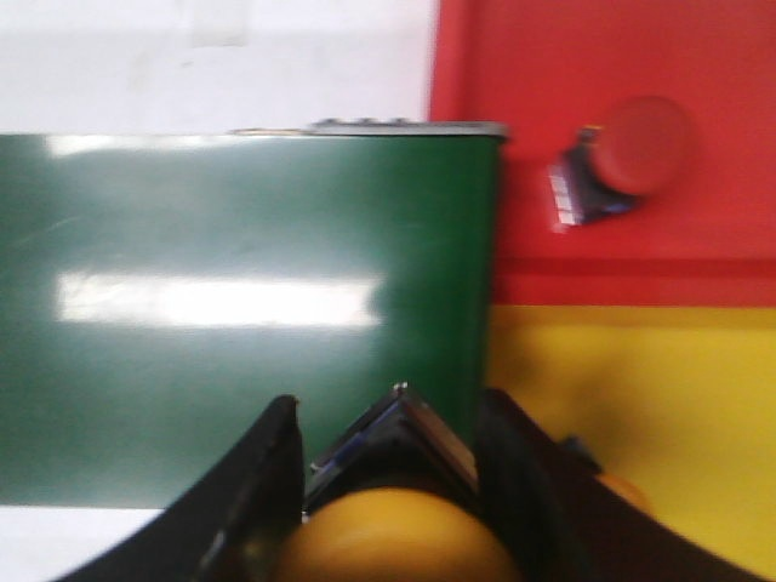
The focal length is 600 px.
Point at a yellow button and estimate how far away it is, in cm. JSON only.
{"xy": [393, 534], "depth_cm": 8.1}
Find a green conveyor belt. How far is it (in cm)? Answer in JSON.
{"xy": [243, 303], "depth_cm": 23.9}
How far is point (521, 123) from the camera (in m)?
0.31
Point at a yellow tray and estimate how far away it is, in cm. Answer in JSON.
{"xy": [631, 400], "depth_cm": 29.9}
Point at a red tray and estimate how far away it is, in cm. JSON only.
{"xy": [546, 146], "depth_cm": 30.5}
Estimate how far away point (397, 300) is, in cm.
23.6
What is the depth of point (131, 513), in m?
0.31
